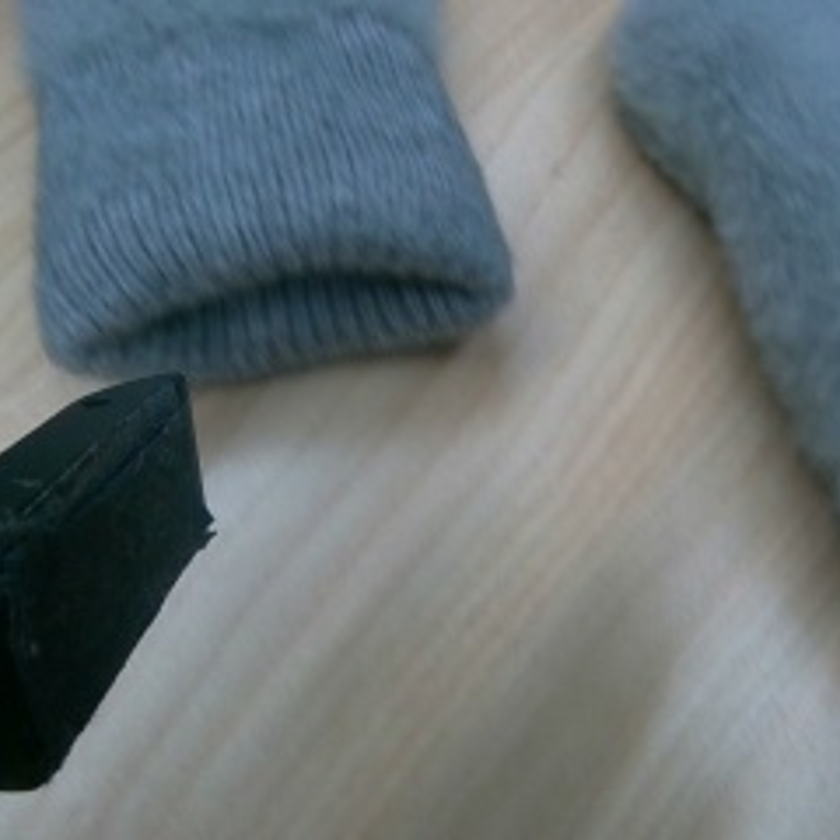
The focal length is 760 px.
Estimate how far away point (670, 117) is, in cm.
17.0
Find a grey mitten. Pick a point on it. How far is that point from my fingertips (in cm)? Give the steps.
Where the fingertips would meet: at (562, 463), depth ~ 11.2 cm
Grey mitten: at (267, 236), depth ~ 13.0 cm
Forward = object depth - fingertip depth = 13.0 - 11.2 = 1.8 cm
Right of the fingertips ~ -4.9 cm
Down from the fingertips ~ -3.8 cm
Total distance = sqrt(forward**2 + right**2 + down**2) = sqrt(1.8**2 + (-4.9)**2 + (-3.8)**2) = 6.5 cm
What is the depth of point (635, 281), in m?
0.166
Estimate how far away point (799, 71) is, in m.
0.158
